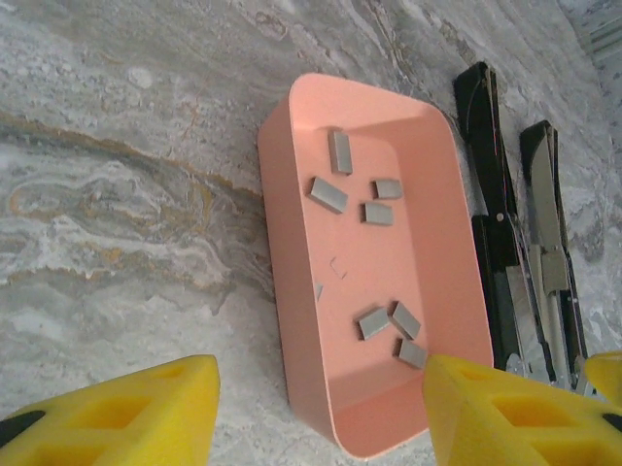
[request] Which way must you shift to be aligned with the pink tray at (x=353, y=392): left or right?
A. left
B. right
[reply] B. right
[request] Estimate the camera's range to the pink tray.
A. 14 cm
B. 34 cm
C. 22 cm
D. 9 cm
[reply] C. 22 cm
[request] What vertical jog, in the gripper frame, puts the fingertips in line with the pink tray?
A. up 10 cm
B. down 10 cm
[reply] B. down 10 cm
